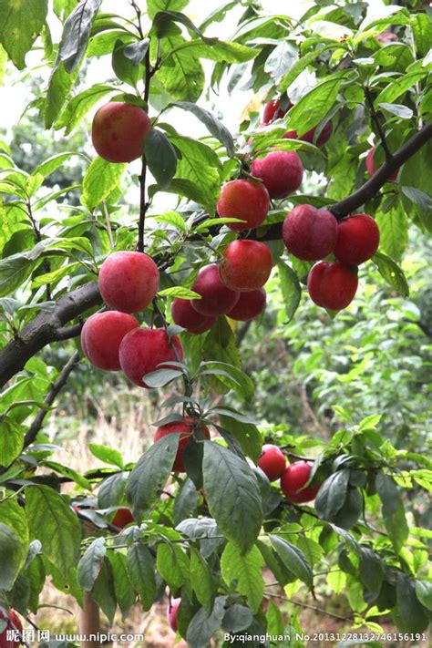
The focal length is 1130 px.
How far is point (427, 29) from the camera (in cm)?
116.4
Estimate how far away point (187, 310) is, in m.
1.09
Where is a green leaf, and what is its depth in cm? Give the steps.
Position in the image: (231, 495)
Edge pixels: (211, 441), (250, 548)
Apparent size = sqrt((250 - 211)**2 + (548 - 441)**2) = 114 px
True size ~ 8.8 cm
Distance from the camera = focal length * true size / apparent size = 1130 * 8.8 / 114 = 87.2 cm
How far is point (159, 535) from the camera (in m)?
1.16
